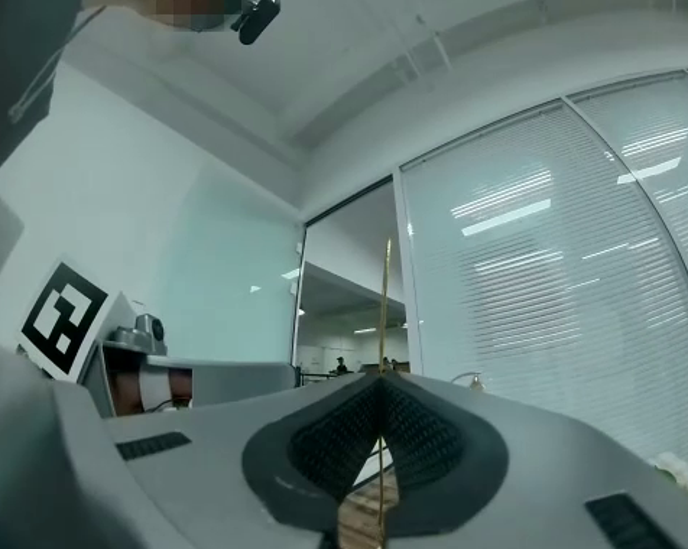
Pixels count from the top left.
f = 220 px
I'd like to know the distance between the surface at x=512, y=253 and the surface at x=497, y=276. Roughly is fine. About 11 centimetres
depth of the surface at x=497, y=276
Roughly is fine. About 72 centimetres
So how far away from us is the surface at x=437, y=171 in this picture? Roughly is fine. About 109 centimetres
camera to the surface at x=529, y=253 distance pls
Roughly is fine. About 65 centimetres
